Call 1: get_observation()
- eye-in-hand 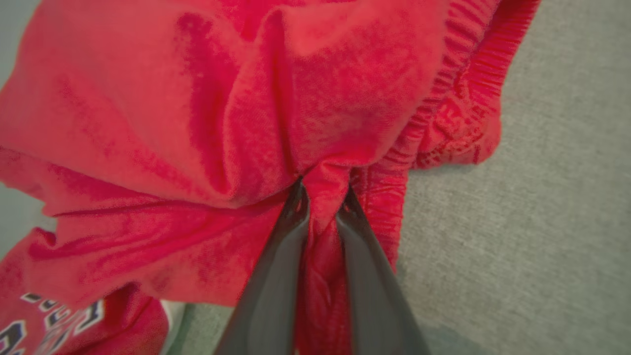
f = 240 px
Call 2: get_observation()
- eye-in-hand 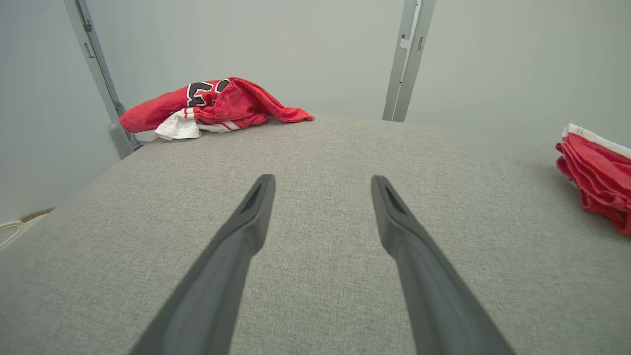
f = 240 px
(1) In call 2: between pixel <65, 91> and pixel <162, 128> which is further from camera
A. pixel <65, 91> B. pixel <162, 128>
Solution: A.
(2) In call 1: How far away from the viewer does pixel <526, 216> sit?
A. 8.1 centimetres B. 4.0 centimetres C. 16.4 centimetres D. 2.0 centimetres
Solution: A.
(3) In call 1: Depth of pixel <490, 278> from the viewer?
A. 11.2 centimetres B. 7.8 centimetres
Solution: B.
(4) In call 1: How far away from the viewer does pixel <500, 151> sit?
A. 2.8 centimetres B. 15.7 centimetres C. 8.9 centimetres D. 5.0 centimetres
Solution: C.
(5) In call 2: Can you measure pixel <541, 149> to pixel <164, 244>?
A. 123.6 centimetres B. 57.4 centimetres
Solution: B.
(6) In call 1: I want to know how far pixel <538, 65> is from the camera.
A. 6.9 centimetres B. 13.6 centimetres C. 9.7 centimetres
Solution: C.
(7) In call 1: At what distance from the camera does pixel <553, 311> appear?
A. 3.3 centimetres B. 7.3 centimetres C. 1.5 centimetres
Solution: B.
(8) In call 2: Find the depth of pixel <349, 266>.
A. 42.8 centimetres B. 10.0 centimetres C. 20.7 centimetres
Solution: C.
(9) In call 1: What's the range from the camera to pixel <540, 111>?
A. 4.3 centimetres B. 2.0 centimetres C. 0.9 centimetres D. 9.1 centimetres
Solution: D.
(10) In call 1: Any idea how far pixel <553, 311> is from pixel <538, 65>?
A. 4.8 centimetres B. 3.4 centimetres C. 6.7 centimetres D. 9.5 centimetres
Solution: D.
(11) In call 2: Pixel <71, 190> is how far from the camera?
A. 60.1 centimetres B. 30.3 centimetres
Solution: A.
